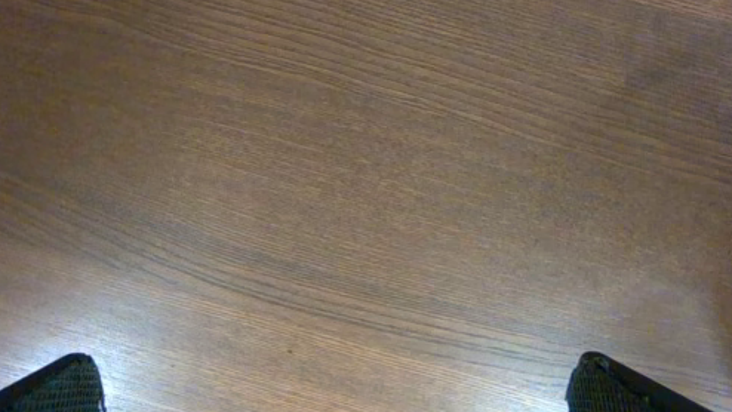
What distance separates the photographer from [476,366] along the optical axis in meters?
0.36

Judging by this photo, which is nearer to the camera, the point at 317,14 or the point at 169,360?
the point at 317,14

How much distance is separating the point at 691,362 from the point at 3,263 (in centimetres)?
52.2

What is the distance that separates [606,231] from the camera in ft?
1.14

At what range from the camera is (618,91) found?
0.33 meters

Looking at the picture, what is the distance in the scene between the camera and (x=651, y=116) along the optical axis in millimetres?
336

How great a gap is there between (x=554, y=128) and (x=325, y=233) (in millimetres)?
176

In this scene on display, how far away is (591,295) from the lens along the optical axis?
35.3cm

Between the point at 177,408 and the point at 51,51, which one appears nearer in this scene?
the point at 51,51

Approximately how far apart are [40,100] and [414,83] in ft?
0.89

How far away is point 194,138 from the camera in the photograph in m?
0.34

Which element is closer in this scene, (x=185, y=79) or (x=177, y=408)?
(x=185, y=79)

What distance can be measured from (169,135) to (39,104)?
0.331ft

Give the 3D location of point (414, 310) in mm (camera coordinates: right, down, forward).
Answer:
(35, 77, 356)

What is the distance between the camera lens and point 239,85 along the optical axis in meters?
0.34

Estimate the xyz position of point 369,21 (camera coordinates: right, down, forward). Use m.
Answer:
(0.002, -0.126, 0.329)

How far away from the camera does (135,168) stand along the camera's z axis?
1.130ft

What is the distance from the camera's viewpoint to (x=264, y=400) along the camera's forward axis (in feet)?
1.20

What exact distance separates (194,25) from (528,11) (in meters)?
0.23

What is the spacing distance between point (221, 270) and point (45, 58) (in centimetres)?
20.0

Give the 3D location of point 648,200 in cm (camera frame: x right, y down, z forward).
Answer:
(19.6, -0.4, 34.4)
